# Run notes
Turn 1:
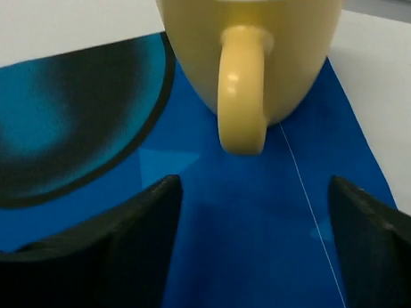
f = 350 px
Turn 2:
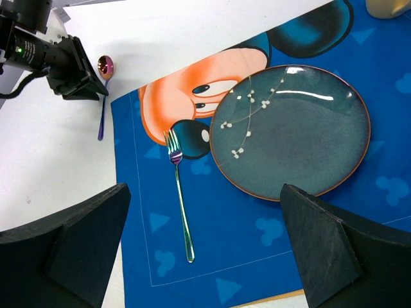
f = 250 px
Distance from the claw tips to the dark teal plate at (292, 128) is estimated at 258 millimeters.
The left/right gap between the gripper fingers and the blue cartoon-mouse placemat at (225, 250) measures 29 millimeters right.
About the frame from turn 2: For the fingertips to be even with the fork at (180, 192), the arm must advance 128 millimeters.
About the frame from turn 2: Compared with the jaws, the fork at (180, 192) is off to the left.
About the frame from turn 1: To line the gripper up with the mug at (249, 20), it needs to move 1 millimeter left.
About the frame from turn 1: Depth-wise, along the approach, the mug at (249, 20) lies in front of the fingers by 21 millimeters.
